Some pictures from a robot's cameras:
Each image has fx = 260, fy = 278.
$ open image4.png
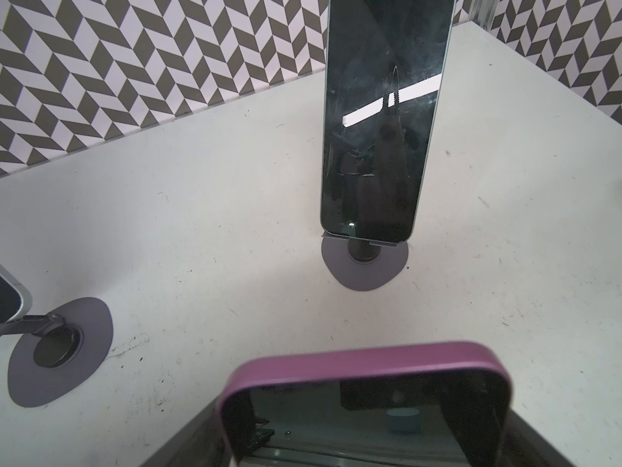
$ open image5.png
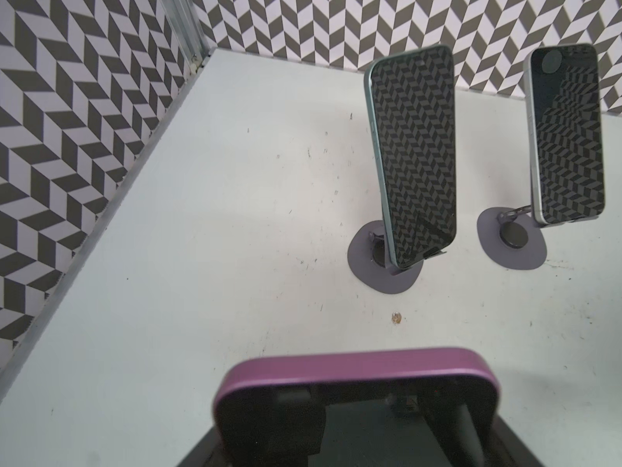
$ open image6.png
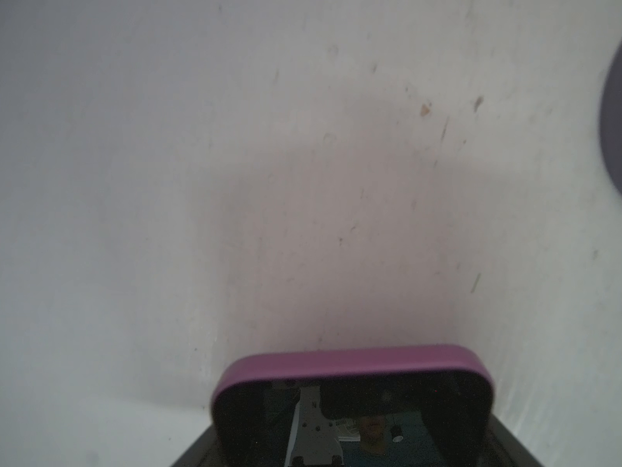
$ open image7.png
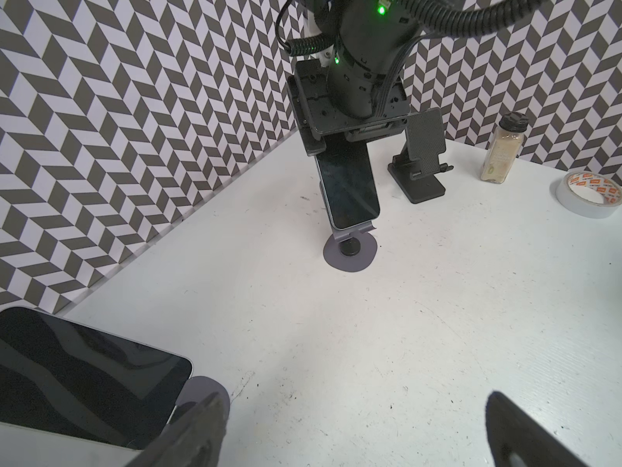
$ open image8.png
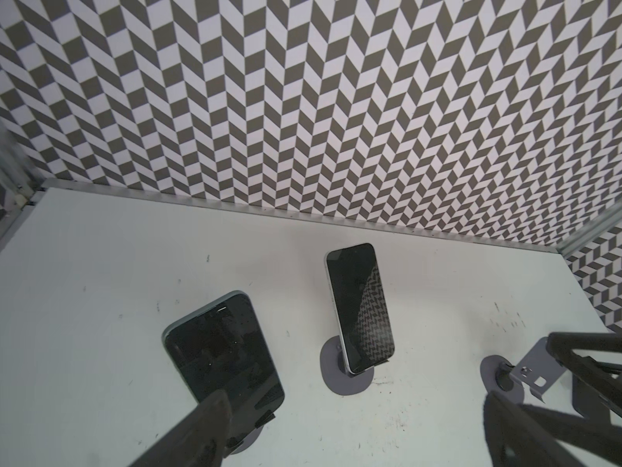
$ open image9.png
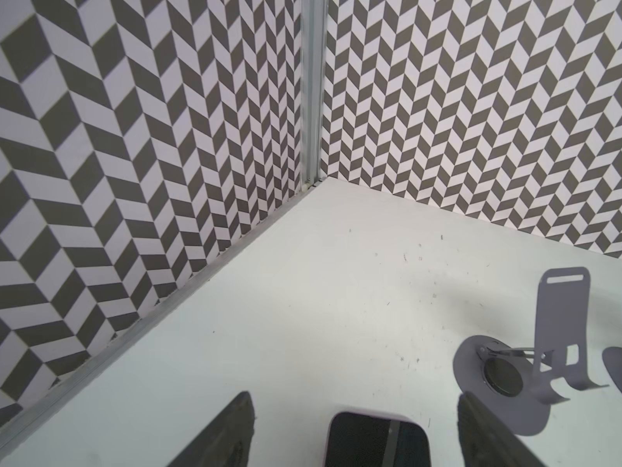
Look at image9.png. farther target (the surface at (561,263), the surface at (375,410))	The surface at (561,263)
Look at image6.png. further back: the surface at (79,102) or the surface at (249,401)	The surface at (79,102)
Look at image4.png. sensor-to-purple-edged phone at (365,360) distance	6 centimetres
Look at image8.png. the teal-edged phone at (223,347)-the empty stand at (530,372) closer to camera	The teal-edged phone
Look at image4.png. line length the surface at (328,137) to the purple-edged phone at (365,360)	15 centimetres
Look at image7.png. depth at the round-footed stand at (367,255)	39 centimetres
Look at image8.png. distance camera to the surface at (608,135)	42 centimetres
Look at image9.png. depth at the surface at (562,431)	17 centimetres
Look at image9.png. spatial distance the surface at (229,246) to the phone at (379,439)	34 centimetres
